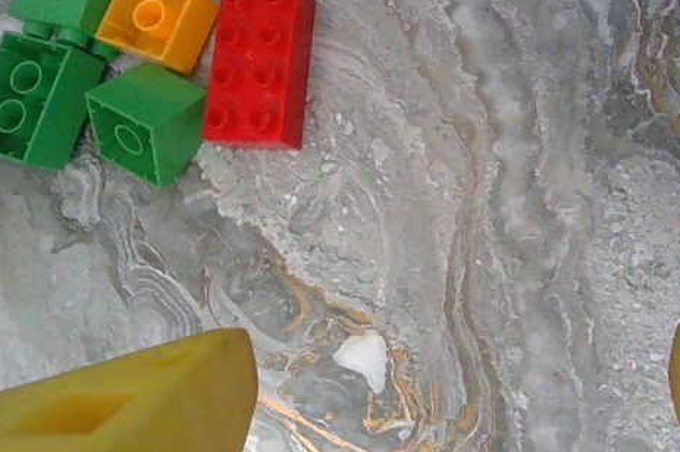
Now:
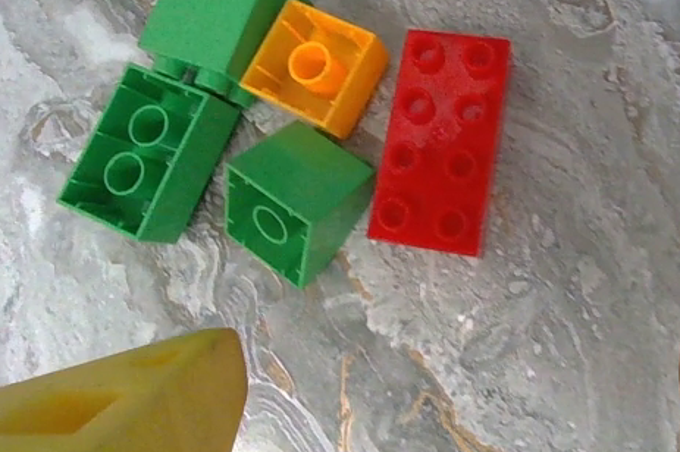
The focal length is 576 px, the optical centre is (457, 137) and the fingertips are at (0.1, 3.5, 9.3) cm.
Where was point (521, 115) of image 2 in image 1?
[324, 40]
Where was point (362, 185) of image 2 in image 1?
[198, 102]
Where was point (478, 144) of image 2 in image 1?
[276, 59]
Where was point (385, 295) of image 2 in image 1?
[230, 188]
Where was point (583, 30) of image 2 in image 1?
out of view
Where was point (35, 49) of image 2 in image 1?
out of view
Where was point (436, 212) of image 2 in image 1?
[248, 110]
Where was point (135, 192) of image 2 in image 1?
[20, 129]
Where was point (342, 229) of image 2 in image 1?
[192, 142]
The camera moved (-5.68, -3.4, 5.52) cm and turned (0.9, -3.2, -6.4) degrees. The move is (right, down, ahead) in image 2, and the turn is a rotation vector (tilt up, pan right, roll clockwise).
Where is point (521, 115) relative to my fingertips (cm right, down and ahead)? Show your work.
Match in image 1: (324, 40)
Lens distortion: small
Corrected for the turn = (324, 40) rotated by (-0.9, 3.2, 6.4) degrees = (369, 38)
Parallax in x = 369 - 521 = -152 px
Pixels from centre = 369 - 457 = -88 px
Depth = (focal length * move right - pixels from centre * move ahead) / parallax = (576 * (-5.68) - (-88) * 5.52) / (-152) = (-3271.68 - (-485.76)) / (-152) = -2785.92 / (-152) = 18.3 cm
Right of the camera = (x - centre x) * depth / focal length = (521 - 457) * 18.3 / 576 = 2.0 cm
Down from the camera = (y - centre y) * depth / focal length = (115 - 137) * 18.3 / 576 = -0.7 cm
Offset = (right, down, depth) - fingertips = (2.0, -0.7, 18.3) - (0.1, 3.5, 9.3) = (1.9, -4.2, 9.0) cm
If I closed now, would that point be between the fingertips? no
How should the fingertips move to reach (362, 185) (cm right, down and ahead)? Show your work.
Match in image 1: (198, 102)
Lens distortion: small
Corrected for the turn = (198, 102) rotated by (-0.9, 3.2, 6.4) degrees = (241, 86)
Parallax in x = 241 - 362 = -121 px
Pixels from centre = 241 - 457 = -216 px
Depth = (focal length * move right - pixels from centre * move ahead) / parallax = (576 * (-5.68) - (-216) * 5.52) / (-121) = (-3271.68 - (-1192.32)) / (-121) = -2079.36 / (-121) = 17.2 cm
Right of the camera = (x - centre x) * depth / focal length = (362 - 457) * 17.2 / 576 = -2.8 cm
Down from the camera = (y - centre y) * depth / focal length = (185 - 137) * 17.2 / 576 = 1.4 cm
Offset = (right, down, depth) - fingertips = (-2.8, 1.4, 17.2) - (0.1, 3.5, 9.3) = (-2.9, -2.1, 7.9) cm
If I closed now, would that point be between the fingertips? no
